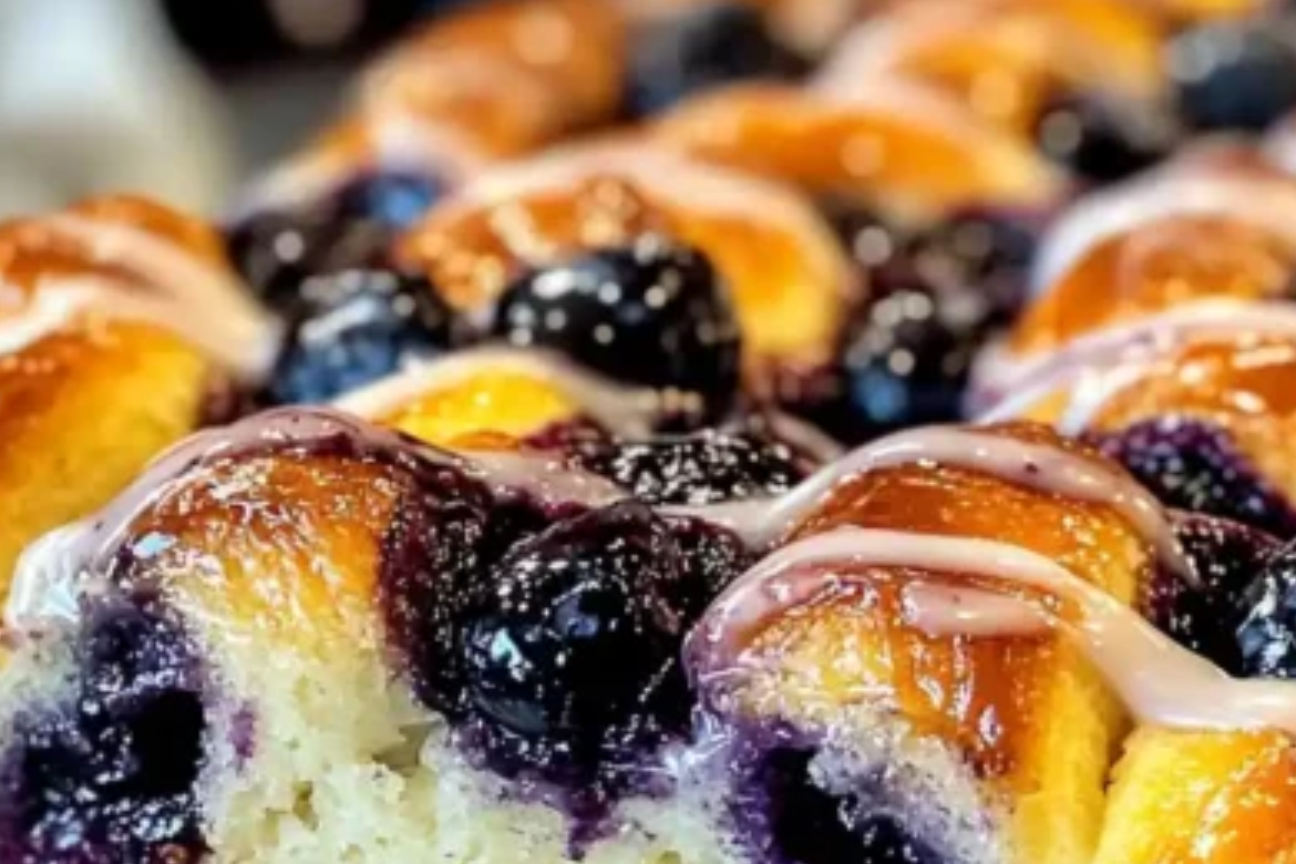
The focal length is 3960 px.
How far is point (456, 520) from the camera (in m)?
0.238
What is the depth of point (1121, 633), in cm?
22.7
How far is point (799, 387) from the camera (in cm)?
27.9
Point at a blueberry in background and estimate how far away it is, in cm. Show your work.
Location: (633, 317)
Opposite edges: (503, 294), (739, 340)
Apparent span = sqrt((739 - 503)^2 + (340 - 294)^2) = 240 px
True span ≈ 1.6 cm
Distance from the camera = focal length * true span / apparent span = 3960 * 1.6 / 240 = 26.4 cm
